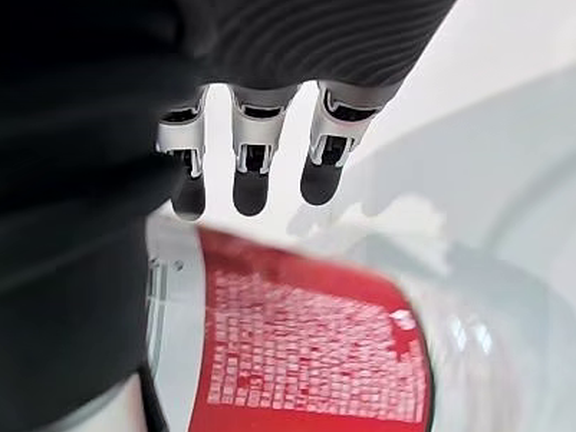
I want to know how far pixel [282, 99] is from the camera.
It's 10.3 centimetres away.

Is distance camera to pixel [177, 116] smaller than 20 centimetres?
yep

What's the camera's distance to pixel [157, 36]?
Approximately 5.2 centimetres.

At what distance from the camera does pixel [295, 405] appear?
Close to 8.8 centimetres.

